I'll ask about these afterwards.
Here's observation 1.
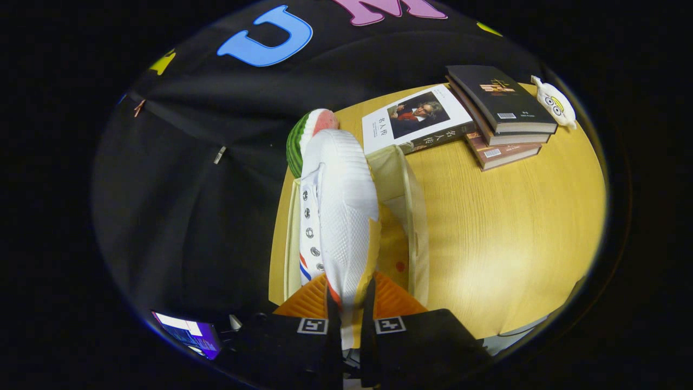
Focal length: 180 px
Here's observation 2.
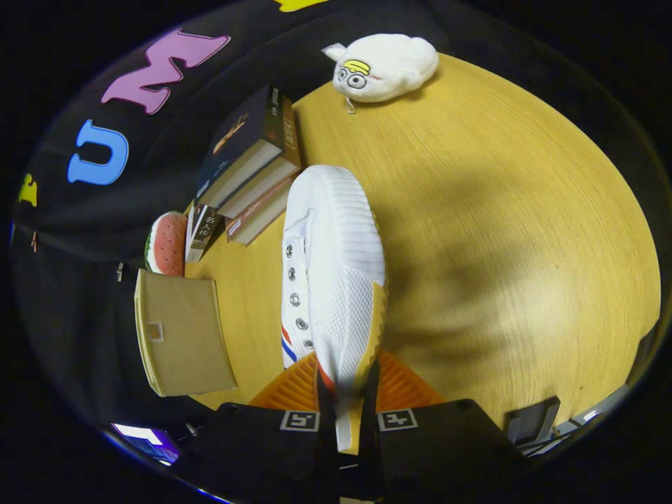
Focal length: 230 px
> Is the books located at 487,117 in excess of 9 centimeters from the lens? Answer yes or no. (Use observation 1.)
yes
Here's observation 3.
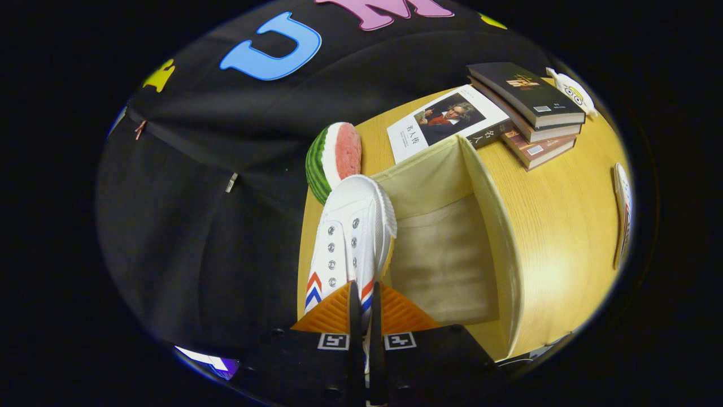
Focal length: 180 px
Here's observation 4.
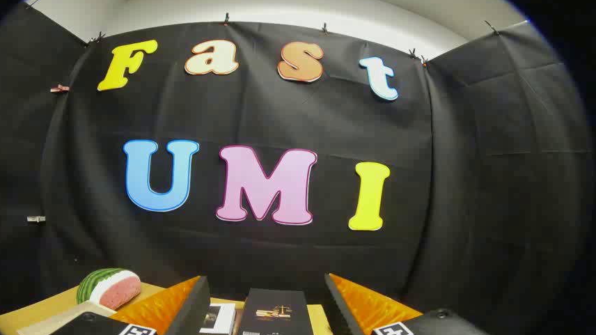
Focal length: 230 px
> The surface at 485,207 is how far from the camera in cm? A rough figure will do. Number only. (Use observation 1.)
27
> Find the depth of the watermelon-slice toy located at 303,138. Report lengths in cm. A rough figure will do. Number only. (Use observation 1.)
45
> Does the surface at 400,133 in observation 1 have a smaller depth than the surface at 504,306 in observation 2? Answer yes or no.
no
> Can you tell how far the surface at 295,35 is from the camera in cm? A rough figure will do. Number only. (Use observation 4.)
101
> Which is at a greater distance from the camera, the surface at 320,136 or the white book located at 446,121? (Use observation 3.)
surface at 320,136
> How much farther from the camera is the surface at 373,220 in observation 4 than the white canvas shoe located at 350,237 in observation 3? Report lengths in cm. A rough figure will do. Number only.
80
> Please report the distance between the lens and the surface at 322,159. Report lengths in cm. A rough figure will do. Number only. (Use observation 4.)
94
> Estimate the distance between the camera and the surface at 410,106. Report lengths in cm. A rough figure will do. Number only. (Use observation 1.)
37
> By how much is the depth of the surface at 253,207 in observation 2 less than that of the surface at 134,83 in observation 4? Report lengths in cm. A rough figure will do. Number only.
47
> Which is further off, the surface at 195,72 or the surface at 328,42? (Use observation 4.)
surface at 328,42
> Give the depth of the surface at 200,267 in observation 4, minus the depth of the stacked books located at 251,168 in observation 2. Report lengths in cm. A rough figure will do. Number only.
52
